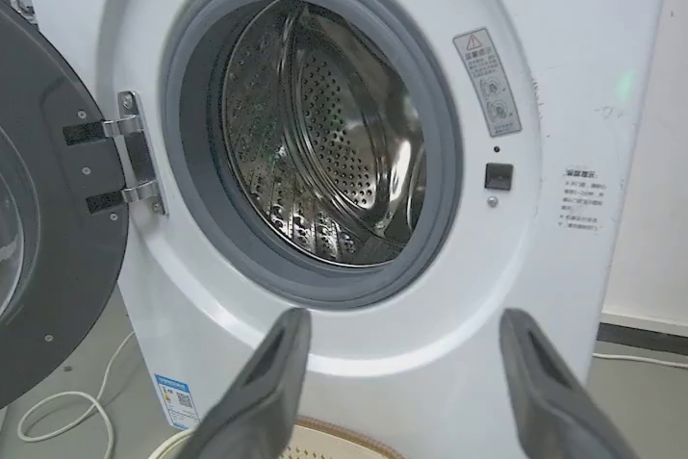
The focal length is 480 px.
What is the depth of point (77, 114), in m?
0.473
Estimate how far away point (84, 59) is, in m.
0.495
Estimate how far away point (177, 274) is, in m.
0.599
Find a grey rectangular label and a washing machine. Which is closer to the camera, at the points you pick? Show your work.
Grey rectangular label: at (476, 50), depth ≈ 35.6 cm
Washing machine: at (245, 134), depth ≈ 59.4 cm
Comparison: 35.6 < 59.4
Closer to the camera: grey rectangular label
